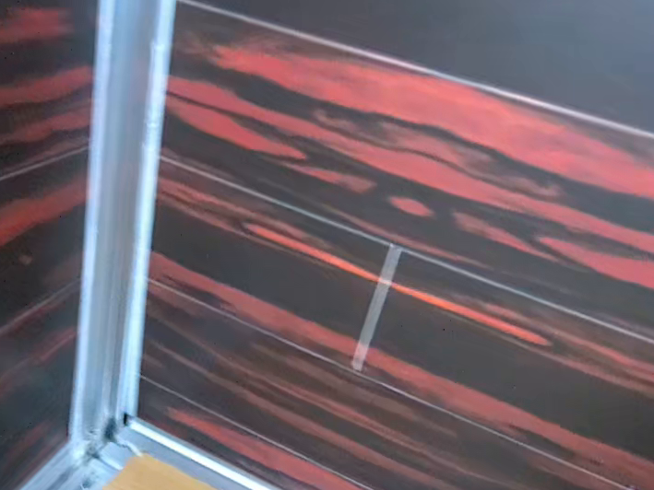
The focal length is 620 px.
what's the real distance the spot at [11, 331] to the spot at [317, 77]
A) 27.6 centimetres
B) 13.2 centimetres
A
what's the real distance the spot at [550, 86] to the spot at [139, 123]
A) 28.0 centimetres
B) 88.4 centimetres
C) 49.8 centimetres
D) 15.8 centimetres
A
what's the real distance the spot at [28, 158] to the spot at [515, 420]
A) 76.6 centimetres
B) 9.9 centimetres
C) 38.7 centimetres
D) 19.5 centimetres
C
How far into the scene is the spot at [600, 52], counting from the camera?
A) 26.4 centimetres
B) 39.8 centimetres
B
